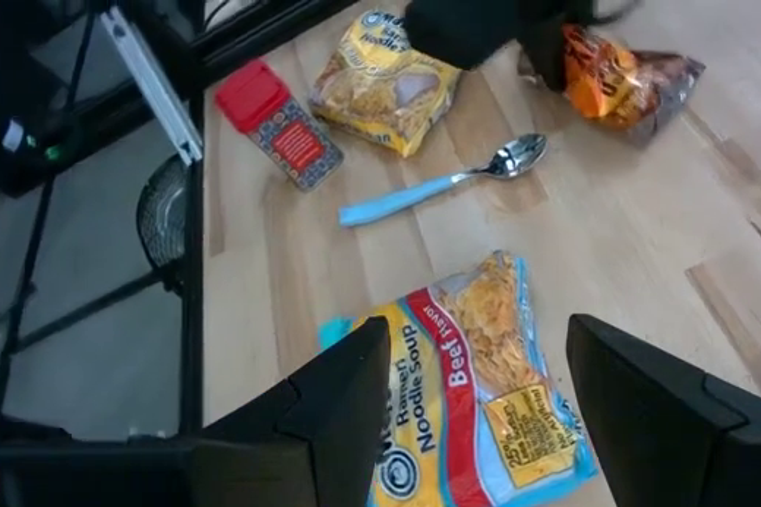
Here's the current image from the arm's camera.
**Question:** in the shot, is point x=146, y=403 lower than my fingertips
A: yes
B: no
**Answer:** A

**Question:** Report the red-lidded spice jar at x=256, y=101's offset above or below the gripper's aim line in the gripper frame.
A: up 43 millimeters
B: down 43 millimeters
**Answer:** A

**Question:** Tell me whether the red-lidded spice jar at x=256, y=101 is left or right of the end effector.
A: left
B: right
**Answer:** A

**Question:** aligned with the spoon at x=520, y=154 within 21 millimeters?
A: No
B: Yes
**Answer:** A

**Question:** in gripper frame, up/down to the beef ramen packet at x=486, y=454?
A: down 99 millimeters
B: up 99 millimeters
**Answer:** A

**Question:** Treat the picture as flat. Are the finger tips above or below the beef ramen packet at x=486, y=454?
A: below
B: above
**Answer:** B

